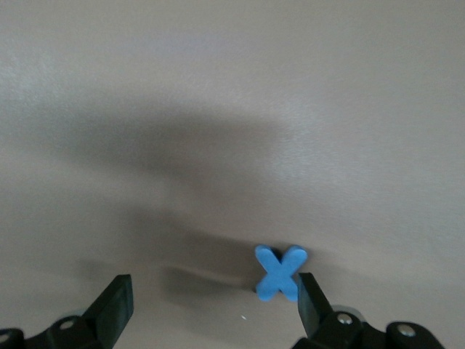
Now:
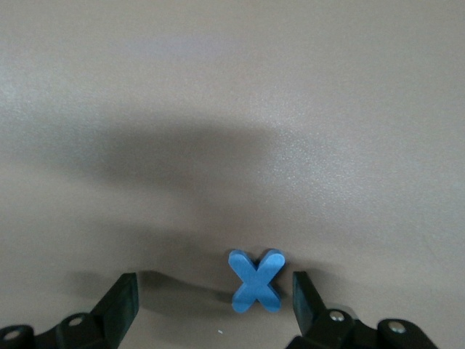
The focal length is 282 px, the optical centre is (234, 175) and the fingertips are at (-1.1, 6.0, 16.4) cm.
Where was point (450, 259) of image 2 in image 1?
[453, 259]
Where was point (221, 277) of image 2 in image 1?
[247, 268]
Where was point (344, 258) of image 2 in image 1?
[358, 255]
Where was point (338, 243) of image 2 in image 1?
[353, 241]
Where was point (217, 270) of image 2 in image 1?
[244, 262]
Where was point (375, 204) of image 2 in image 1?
[388, 208]
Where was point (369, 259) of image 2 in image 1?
[380, 256]
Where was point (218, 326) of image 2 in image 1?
[241, 313]
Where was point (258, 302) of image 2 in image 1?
[281, 292]
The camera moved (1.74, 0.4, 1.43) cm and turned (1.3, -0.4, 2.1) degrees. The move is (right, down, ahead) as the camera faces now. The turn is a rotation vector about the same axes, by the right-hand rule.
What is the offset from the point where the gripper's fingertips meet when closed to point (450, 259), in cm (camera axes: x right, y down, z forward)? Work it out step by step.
Same point in image 1: (453, 259)
Lens distortion: small
Corrected for the turn = (453, 259) rotated by (-1.3, 0.4, -2.1) degrees = (461, 258)
Disparity in x = 461 − 450 = 11 px
Pixels from centre = 461 − 234 = 227 px
Depth = (focal length × move right − pixels from centre × move ahead) ÷ disparity = (282 × 1.74 − 227 × 1.43) ÷ 11 = (490.68 − 324.61) ÷ 11 = 166.07 ÷ 11 = 15.1 cm
Right of the camera = (x − centre x) × depth ÷ focal length = (450 − 234) × 15.1 ÷ 282 = 11.6 cm
Down from the camera = (y − centre y) × depth ÷ focal length = (259 − 175) × 15.1 ÷ 282 = 4.5 cm
Offset = (right, down, depth) − fingertips = (11.6, 4.5, 15.1) − (-1.1, 6.0, 16.4) = (12.7, -1.5, -1.3) cm
Between the fingers? no
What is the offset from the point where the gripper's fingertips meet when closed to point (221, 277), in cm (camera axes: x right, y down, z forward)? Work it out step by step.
Same point in image 1: (247, 268)
Lens distortion: small
Corrected for the turn = (247, 268) rotated by (-1.3, 0.4, -2.1) degrees = (253, 275)
Disparity in x = 253 − 221 = 32 px
Pixels from centre = 253 − 234 = 19 px
Depth = (focal length × move right − pixels from centre × move ahead) ÷ disparity = (282 × 1.74 − 19 × 1.43) ÷ 32 = (490.68 − 27.17) ÷ 32 = 463.51 ÷ 32 = 14.5 cm
Right of the camera = (x − centre x) × depth ÷ focal length = (221 − 234) × 14.5 ÷ 282 = -0.7 cm
Down from the camera = (y − centre y) × depth ÷ focal length = (277 − 175) × 14.5 ÷ 282 = 5.2 cm
Offset = (right, down, depth) − fingertips = (-0.7, 5.2, 14.5) − (-1.1, 6.0, 16.4) = (0.4, -0.8, -1.9) cm
Between the fingers? yes
